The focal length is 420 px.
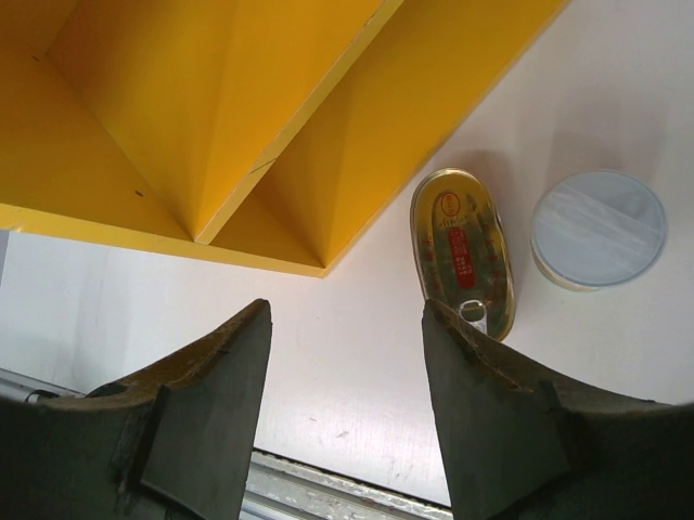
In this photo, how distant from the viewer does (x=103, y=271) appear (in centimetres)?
55.6

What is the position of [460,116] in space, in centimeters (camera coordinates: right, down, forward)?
(10.0, -13.0, 38.3)

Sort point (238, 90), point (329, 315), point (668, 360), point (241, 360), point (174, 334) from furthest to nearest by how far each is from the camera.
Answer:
point (174, 334) → point (329, 315) → point (668, 360) → point (238, 90) → point (241, 360)

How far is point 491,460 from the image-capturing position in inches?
3.10

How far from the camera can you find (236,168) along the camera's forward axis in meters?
0.24

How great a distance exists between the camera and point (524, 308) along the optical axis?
35.0 centimetres

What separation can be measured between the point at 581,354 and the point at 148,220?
323mm

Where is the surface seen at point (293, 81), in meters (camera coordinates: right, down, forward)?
(-0.032, -0.099, 0.234)

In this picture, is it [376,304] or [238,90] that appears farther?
[376,304]

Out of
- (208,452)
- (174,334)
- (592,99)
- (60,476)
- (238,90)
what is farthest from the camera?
(174,334)

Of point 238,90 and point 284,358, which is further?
point 284,358

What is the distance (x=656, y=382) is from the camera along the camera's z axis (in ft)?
1.01

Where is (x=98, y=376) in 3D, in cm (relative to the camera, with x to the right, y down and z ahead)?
(-32.3, 14.9, 53.7)

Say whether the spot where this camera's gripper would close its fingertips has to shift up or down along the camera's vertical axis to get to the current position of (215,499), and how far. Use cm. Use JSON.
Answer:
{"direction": "down", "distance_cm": 3.3}

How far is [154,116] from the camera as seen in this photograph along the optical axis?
0.28 m

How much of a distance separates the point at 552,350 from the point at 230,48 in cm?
32.1

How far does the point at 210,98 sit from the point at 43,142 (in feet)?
0.30

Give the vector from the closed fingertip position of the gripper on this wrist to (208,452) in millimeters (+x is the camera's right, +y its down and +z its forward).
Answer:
(-26, 21, -68)

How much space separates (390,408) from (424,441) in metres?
0.04

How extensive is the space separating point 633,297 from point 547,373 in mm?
293

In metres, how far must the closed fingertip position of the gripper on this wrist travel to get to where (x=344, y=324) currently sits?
0.27

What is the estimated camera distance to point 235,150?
9.65 inches

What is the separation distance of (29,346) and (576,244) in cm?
69.9

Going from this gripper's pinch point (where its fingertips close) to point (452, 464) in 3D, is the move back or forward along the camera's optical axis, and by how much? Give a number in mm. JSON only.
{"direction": "back", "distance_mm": 43}

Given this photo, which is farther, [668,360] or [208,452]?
[668,360]

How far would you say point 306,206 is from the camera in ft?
1.41

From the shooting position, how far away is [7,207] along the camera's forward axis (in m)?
0.16
